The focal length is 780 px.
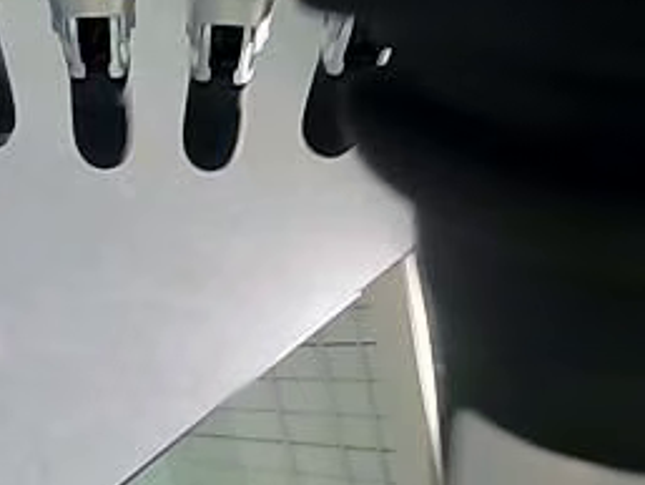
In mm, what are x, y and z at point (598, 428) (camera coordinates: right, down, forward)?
(22, 15, 66)

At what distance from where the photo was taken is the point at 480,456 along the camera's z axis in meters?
0.075

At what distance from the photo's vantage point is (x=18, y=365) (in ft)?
2.222

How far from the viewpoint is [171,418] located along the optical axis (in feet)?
2.782

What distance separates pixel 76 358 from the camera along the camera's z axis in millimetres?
736

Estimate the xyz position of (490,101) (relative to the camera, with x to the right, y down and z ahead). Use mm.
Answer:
(11, -10, 59)

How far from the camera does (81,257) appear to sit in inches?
29.19

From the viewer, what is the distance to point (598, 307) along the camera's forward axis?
0.060 meters

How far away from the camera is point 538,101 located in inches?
2.24

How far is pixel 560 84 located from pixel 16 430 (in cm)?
70.9

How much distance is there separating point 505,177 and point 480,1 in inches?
0.47

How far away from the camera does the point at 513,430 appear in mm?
71

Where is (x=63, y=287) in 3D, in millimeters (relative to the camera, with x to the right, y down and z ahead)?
(-249, 41, 722)

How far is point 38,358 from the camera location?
696mm
